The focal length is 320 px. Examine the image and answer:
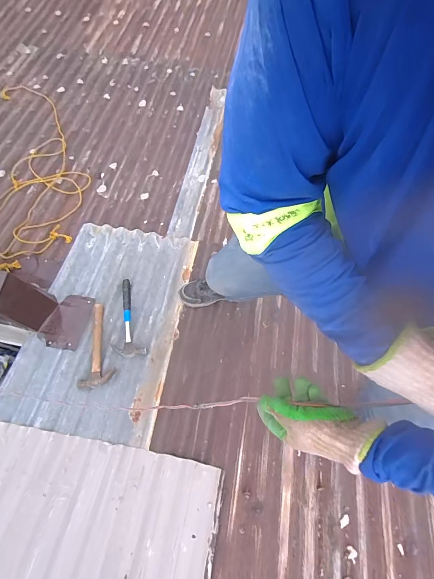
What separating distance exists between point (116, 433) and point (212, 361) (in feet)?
1.367

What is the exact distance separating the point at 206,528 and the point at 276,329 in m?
0.719

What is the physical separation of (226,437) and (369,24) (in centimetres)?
109.8

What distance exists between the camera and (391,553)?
918 millimetres

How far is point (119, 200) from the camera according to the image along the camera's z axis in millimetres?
1667

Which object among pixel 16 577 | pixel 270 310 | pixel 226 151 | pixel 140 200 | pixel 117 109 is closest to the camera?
pixel 226 151

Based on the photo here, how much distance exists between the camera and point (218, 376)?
1.172 m

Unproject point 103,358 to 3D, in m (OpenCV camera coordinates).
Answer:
(-0.417, 0.261, 1.148)

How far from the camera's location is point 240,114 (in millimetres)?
256

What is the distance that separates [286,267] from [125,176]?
1653 mm

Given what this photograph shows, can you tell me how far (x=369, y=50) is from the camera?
16.5 cm

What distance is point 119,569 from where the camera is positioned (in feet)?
2.720

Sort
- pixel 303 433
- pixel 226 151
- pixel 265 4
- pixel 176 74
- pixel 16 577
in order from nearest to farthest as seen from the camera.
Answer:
pixel 265 4
pixel 226 151
pixel 303 433
pixel 16 577
pixel 176 74

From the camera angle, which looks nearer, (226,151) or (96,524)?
(226,151)

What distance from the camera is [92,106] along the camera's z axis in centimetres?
203.5

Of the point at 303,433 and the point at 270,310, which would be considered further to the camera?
the point at 270,310

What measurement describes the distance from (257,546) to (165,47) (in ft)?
9.675

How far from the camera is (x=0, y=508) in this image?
0.882 metres

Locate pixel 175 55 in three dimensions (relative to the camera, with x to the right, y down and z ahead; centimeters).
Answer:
(-30.1, -163.1, 238.2)

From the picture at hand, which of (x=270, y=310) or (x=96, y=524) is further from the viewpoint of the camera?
(x=270, y=310)

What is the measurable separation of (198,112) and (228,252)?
1641mm

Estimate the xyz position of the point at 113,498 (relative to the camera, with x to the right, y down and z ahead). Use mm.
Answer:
(-314, 637, 919)

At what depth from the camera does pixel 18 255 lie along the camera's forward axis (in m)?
1.363
